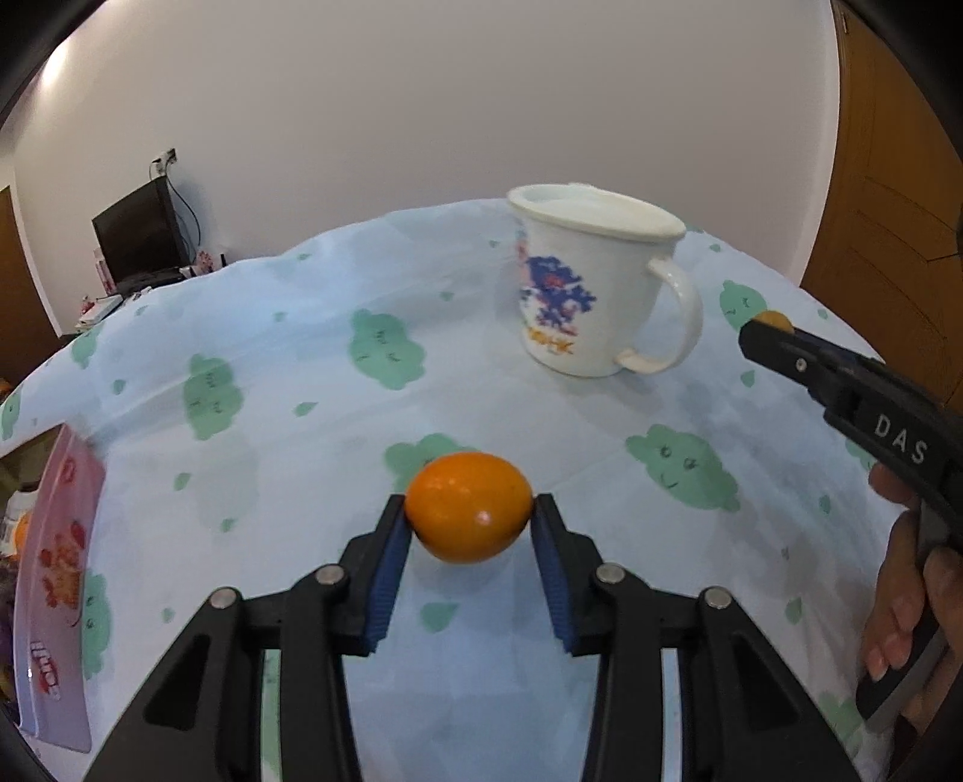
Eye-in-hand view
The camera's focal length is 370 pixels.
[request] How much is the width of the orange fruit at pixel (468, 507)? Roughly is fine. Spell it out.
[reply] Thirty-seven millimetres.
[request] Need the farther of the orange fruit at pixel (468, 507) and the mug at pixel (593, 289) from the camera.
[reply] The mug.
[request] what is distance of the brown fruit at pixel (773, 318) to the camera
Roughly is fine. Spell it out.
[reply] One hundred twenty-one millimetres.
[request] Tell me how far it is between the orange fruit at pixel (468, 507) and the mug at pixel (593, 289). Roughly is fine. Spell it out.
[reply] One hundred twenty-five millimetres.
